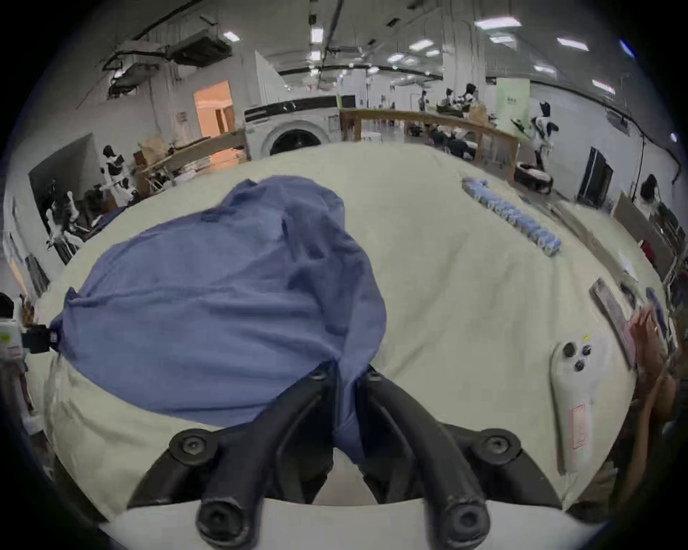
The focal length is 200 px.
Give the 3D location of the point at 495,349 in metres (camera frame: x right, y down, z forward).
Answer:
(0.130, 0.064, 0.136)

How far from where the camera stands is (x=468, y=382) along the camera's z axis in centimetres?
12.2

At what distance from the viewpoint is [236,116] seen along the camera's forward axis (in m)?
4.04

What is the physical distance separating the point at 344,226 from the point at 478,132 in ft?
5.39

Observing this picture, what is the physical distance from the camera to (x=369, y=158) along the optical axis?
1.778ft

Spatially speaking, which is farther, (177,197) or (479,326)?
(177,197)

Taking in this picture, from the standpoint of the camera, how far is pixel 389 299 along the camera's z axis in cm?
18.2

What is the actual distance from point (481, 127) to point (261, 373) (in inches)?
71.35

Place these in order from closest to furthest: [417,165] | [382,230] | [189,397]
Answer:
[189,397] → [382,230] → [417,165]

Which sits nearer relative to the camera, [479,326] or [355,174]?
[479,326]

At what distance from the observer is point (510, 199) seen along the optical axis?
0.36m

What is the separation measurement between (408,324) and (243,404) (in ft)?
0.45

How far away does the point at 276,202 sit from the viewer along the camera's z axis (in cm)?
29.2

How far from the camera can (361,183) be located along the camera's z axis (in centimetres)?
38.5

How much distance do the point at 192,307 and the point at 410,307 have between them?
0.640 feet

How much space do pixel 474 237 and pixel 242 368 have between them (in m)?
0.31

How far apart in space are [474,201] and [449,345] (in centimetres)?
32.8

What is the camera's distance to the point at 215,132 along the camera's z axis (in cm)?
423.6

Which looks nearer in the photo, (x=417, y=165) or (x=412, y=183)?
(x=412, y=183)

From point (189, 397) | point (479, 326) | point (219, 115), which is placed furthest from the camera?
point (219, 115)

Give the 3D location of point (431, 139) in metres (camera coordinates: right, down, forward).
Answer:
(2.135, -3.299, 3.940)

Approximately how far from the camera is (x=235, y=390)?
0.10 m

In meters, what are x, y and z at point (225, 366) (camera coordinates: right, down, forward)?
(-0.080, 0.062, 0.114)
